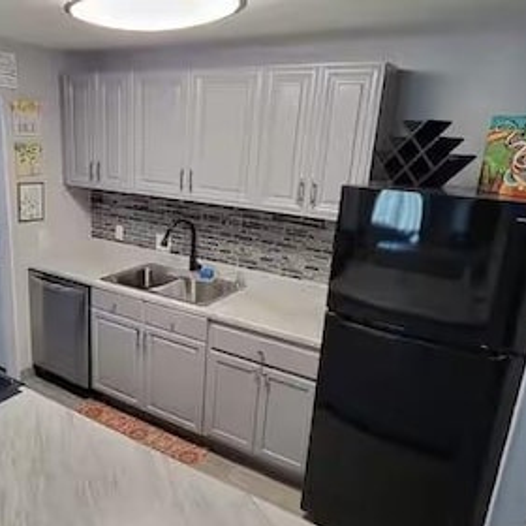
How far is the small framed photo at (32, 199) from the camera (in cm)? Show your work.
Edge pixels: (30, 182), (30, 222)
True size ≈ 26.7 cm
Size in pixels = 222 − 182 = 40 px
Focal length ≈ 490 px
Depth = focal length × true size ÷ size in pixels = 490 × 26.7 ÷ 40 = 327.1 cm
